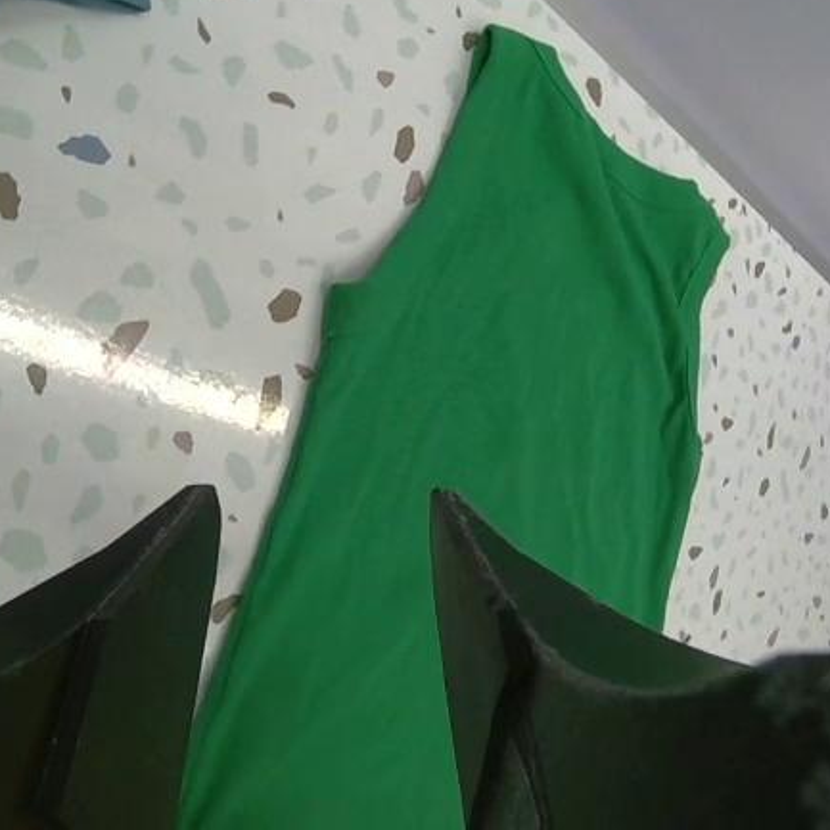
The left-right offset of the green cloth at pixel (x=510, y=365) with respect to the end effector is ninety-seven millimetres to the right.
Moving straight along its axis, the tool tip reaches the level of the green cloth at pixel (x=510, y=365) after two hundred seventeen millimetres.
